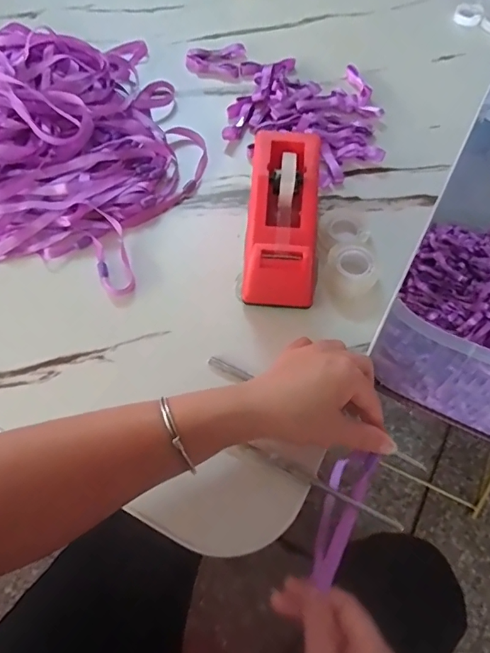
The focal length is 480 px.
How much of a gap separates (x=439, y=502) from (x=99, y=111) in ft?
3.278

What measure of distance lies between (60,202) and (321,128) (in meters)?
0.283

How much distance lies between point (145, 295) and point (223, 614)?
787 mm

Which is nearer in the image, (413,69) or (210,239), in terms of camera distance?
(210,239)

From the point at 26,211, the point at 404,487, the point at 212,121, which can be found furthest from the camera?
the point at 404,487

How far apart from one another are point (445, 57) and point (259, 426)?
0.560 metres

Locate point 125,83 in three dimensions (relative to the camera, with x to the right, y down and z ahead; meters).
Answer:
(-0.140, -0.285, 0.564)

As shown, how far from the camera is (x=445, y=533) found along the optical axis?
1022 mm

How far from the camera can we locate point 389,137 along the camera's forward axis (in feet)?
1.742

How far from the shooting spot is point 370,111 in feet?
1.786

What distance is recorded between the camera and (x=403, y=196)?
49.5cm

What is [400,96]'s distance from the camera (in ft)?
1.877

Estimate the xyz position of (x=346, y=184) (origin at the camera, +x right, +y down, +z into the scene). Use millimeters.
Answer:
(105, -147, 497)

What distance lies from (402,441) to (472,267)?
45.6cm

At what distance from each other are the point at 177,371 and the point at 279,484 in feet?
0.395

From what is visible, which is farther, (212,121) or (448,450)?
(448,450)

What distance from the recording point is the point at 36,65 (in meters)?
0.509

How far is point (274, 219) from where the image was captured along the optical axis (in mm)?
407

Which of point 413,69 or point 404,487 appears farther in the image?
point 404,487

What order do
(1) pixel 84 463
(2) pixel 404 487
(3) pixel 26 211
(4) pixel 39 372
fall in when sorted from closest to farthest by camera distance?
(1) pixel 84 463
(4) pixel 39 372
(3) pixel 26 211
(2) pixel 404 487

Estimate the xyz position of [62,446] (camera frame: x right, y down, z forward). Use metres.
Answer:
(-0.102, 0.067, 0.268)

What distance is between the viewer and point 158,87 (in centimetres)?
56.2

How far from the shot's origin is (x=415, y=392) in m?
0.775
